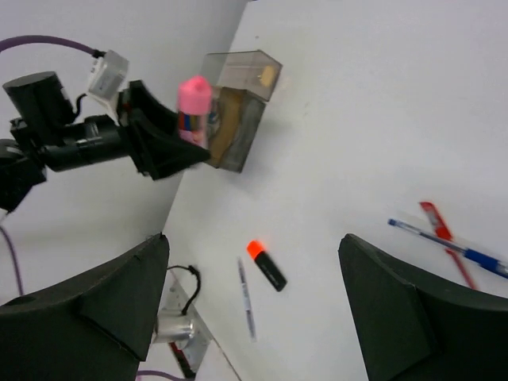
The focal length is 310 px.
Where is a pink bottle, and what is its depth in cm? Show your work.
Pixel: (194, 91)
Opposite edges: (178, 111), (209, 111)
Size in pixels = 209 - 178 = 31 px
True size ≈ 3.9 cm
Depth = focal length · true size / size in pixels = 310 · 3.9 / 31 = 39.0 cm
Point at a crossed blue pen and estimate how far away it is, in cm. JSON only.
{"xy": [487, 262], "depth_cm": 30.4}
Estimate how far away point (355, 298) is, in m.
0.125
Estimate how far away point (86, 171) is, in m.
0.790
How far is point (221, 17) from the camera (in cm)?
84.5
